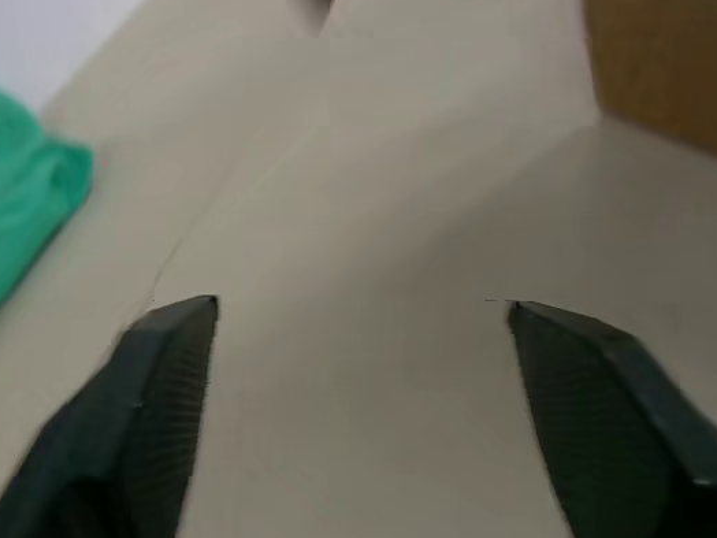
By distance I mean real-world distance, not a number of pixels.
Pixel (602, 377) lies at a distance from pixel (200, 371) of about 6 centimeters.
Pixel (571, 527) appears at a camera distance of 8 centimeters.
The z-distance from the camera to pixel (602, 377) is 7 centimeters.
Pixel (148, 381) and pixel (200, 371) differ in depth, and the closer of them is pixel (148, 381).
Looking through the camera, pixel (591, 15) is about 18 centimeters away.
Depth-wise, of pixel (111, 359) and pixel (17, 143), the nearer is pixel (111, 359).
